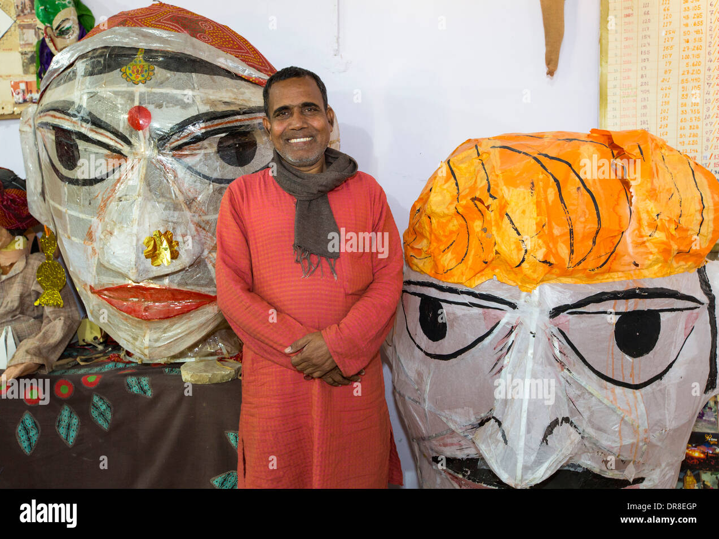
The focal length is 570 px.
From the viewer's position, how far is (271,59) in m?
2.62

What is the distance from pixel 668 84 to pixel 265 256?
1.75m

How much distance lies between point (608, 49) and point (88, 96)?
1.97m

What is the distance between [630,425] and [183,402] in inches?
55.6

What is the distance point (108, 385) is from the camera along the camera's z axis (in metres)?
2.03

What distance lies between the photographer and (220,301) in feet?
5.29

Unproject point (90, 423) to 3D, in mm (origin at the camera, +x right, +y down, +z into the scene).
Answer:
(-954, 545, 2035)

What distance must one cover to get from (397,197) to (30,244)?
161 centimetres

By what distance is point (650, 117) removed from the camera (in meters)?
2.28

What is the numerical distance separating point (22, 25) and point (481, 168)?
242cm

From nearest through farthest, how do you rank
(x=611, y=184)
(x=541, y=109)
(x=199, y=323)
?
(x=611, y=184), (x=199, y=323), (x=541, y=109)

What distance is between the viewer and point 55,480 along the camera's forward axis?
2.04 metres

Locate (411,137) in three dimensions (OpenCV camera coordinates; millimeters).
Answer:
(234, -590, 2561)

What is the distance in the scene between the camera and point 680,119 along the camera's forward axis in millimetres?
2249

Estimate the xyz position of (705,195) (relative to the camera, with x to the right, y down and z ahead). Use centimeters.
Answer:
(96, -21, 160)

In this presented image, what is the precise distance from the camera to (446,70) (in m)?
2.49

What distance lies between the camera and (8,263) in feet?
7.70

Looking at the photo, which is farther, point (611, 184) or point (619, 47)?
point (619, 47)

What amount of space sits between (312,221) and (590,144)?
0.81 m

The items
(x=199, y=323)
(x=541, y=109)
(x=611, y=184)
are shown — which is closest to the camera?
(x=611, y=184)

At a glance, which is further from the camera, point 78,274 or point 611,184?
point 78,274

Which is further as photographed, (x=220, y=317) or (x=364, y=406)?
(x=220, y=317)
